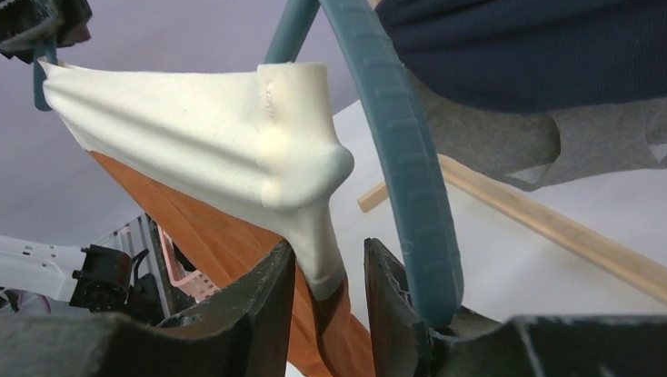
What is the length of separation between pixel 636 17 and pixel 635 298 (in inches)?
12.40

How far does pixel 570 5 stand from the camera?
0.799 feet

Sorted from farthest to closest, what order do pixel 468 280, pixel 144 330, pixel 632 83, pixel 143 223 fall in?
pixel 143 223 > pixel 468 280 > pixel 632 83 > pixel 144 330

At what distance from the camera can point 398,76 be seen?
85 millimetres

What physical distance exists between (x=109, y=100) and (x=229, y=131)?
111 millimetres

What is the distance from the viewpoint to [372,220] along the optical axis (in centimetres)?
63.4

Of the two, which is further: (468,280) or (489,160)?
(468,280)

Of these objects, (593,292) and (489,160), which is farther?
(593,292)

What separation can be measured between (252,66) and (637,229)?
735 millimetres

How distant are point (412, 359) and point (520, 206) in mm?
528

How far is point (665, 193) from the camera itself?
49.9 cm

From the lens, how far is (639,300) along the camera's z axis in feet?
1.369

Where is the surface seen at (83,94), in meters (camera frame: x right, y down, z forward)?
(-0.152, -0.057, 0.238)

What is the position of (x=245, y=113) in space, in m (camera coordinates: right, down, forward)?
(-0.029, -0.025, 0.131)

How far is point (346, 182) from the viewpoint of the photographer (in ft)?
2.367

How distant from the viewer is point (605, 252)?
0.448 m

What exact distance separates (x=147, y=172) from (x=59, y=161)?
703mm

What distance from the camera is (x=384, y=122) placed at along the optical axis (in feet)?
0.269

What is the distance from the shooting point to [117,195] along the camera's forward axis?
32.99 inches

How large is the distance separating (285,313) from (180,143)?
8.7cm

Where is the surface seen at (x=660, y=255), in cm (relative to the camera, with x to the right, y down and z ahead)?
(37.4, 7.7, 44.4)

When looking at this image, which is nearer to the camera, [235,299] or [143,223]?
[235,299]

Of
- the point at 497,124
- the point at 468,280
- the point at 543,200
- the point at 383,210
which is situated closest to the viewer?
the point at 497,124
